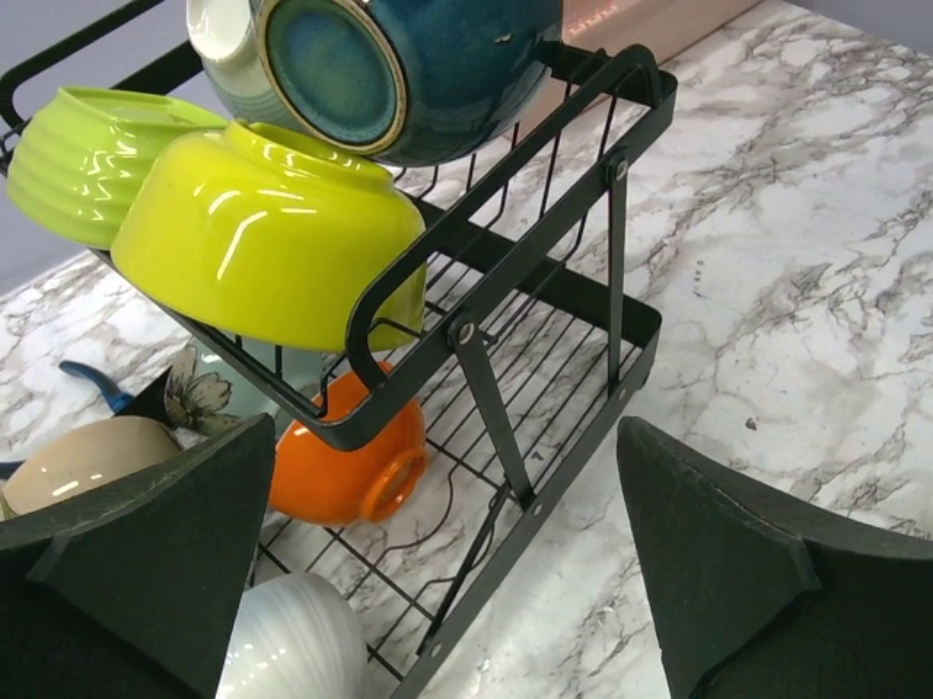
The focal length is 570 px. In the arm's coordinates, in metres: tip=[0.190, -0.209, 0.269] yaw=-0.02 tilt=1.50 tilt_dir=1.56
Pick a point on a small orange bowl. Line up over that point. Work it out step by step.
Small orange bowl: at (325, 487)
Where the gripper would land: (524, 626)
Offset right in the picture: about -0.102 m
Offset up in the picture: about 0.059 m
Picture right, in the arm's axes = (cos(yaw), sin(yaw)) = (cos(-0.02), sin(-0.02)) = (1.000, -0.020)
Picture up, in the arm's axes = (-sin(yaw), cos(yaw)) = (0.020, 1.000)
Move = offset right * picture right + offset up * picture up = -0.102 * (1.000, -0.020) + 0.059 * (0.020, 1.000) = (-0.101, 0.061) m
Target = tip + move = (0.190, -0.209) + (-0.101, 0.061) = (0.089, -0.148) m
Length of the move = sqrt((-0.101)^2 + 0.061^2) = 0.118 m
Lined up to begin with (within 0.02 m)? 0.118 >= 0.02, so no
